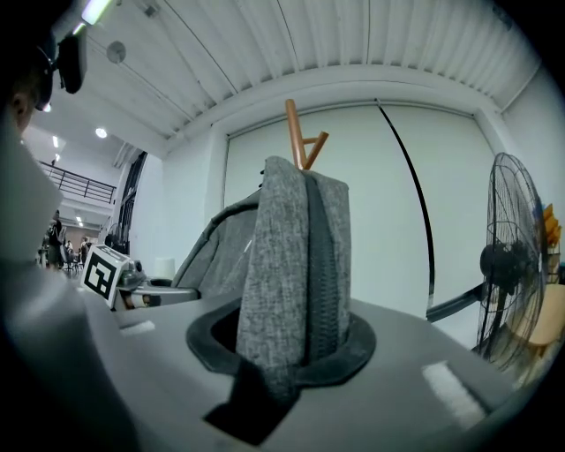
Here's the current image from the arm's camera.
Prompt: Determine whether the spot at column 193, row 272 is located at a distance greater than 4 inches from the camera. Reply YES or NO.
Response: YES.

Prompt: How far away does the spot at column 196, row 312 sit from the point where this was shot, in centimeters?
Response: 6.3 centimeters.

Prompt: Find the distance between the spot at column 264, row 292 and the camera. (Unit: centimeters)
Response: 6.4 centimeters.

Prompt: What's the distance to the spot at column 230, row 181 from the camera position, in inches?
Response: 49.8 inches.

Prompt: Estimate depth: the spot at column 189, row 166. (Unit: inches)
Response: 49.7 inches.

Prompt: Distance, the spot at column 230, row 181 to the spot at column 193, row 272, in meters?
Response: 1.229 meters.

